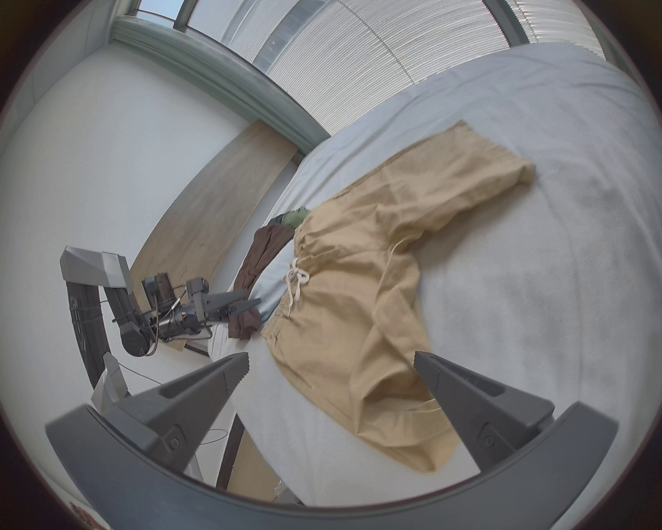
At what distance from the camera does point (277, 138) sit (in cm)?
111.2

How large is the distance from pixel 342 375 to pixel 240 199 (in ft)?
3.460

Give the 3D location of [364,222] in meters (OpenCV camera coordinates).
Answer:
(0.061, -0.078, 0.312)

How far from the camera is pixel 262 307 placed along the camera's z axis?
0.425 metres

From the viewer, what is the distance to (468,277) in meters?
0.156

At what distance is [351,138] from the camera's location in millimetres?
684

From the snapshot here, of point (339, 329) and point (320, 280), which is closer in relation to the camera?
point (339, 329)

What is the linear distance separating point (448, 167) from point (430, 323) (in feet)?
0.740

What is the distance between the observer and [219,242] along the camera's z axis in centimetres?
84.1

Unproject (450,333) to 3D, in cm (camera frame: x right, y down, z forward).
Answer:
(11.4, 6.4, 14.5)

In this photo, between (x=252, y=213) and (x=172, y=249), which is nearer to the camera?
(x=172, y=249)

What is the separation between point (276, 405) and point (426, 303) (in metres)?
0.285

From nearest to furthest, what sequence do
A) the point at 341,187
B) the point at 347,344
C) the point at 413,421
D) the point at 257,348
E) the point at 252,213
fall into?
1. the point at 413,421
2. the point at 347,344
3. the point at 257,348
4. the point at 341,187
5. the point at 252,213

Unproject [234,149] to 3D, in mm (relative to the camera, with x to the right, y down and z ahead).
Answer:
(-617, -745, 934)

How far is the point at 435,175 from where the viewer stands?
0.233 metres

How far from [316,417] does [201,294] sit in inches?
9.78

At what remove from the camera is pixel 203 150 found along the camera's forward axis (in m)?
0.840

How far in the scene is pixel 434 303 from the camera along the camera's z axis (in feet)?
0.556

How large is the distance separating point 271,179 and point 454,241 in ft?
3.819

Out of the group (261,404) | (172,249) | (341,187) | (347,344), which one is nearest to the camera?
(347,344)

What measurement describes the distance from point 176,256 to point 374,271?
3.056ft

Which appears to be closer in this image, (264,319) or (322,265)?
(322,265)

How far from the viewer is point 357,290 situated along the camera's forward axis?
24.8 centimetres
